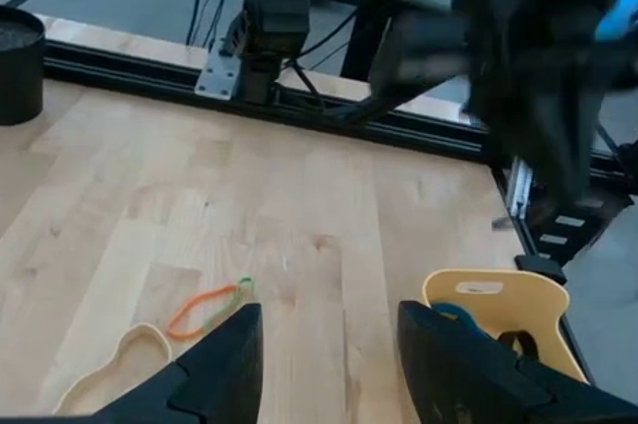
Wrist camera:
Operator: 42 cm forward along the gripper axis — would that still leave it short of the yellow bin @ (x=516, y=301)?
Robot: No
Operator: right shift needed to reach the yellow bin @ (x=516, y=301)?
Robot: Yes
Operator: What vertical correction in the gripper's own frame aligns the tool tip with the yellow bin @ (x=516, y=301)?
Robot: Down by 13.6 cm
